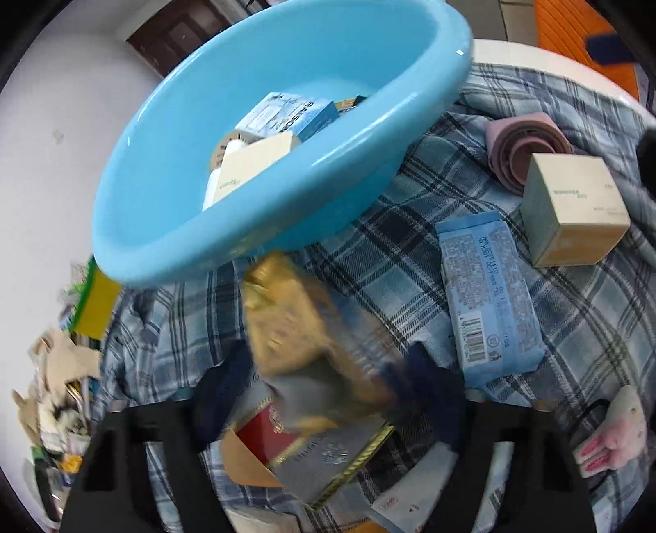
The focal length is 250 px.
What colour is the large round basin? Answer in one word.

Blue

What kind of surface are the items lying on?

They are lying on a plaid cloth.

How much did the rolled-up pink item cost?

Can't tell from the photo

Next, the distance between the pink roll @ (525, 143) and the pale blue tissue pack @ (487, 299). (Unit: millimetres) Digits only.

97

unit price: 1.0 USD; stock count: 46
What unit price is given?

1.0 USD

